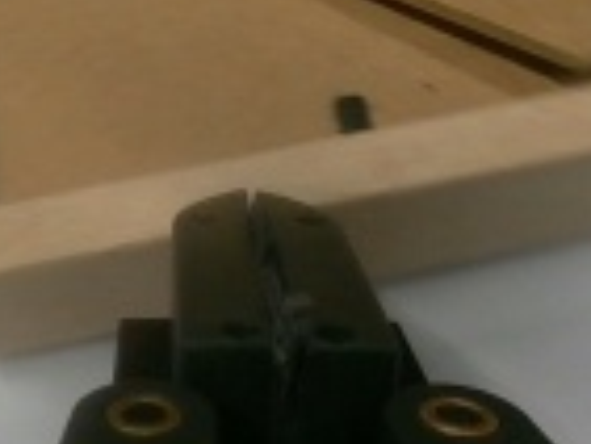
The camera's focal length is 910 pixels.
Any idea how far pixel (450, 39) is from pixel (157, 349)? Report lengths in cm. 10.8 centimetres
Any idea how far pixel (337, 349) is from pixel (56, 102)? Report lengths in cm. 10.6 centimetres
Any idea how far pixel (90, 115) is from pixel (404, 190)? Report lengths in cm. 5.9 centimetres
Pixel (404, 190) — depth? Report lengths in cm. The camera is 14.3 centimetres from pixel (404, 190).
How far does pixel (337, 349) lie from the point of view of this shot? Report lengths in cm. Estimated at 7.6 centimetres.
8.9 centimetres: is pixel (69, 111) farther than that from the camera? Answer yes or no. Yes
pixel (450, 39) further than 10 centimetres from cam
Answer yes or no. Yes
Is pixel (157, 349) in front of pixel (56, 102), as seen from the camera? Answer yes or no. Yes
